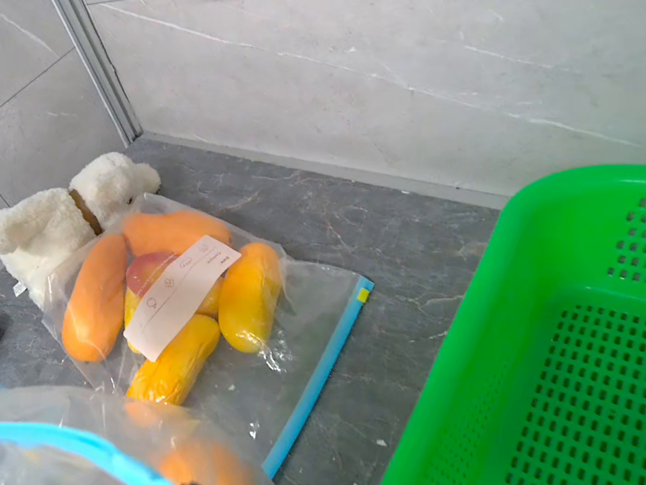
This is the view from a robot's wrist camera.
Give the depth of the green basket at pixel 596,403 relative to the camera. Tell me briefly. From the viewpoint of this photo, the green basket at pixel 596,403 is 14.7in away.
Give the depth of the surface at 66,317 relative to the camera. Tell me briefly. From the viewpoint of this photo, the surface at 66,317 is 17.3in away.
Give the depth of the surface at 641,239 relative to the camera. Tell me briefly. From the viewpoint of this photo, the surface at 641,239 is 15.5in away.
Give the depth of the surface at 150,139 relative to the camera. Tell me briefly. From the viewpoint of this photo, the surface at 150,139 is 30.8in away.
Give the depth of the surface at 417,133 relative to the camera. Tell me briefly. From the viewpoint of this photo, the surface at 417,133 is 21.2in away.
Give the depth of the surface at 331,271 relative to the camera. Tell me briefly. From the viewpoint of this photo, the surface at 331,271 is 18.7in away.
